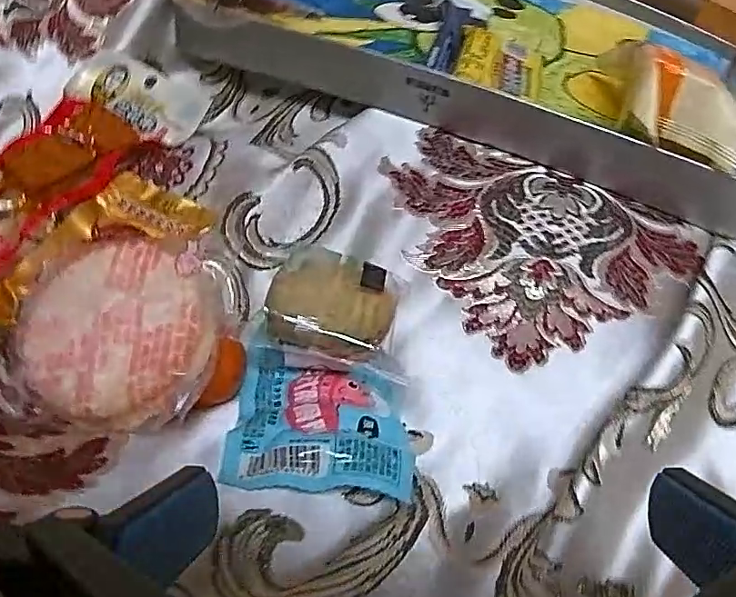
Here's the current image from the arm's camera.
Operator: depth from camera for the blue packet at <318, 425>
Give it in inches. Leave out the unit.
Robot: 9.2
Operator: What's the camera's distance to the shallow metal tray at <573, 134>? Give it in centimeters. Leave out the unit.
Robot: 32.1
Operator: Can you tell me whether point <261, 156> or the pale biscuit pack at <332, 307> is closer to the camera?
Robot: pale biscuit pack at <332, 307>
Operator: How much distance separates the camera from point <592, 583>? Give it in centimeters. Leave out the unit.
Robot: 19.4
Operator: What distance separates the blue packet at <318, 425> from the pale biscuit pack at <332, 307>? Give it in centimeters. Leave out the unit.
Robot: 4.8
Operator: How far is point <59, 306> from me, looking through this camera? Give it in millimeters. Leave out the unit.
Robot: 229
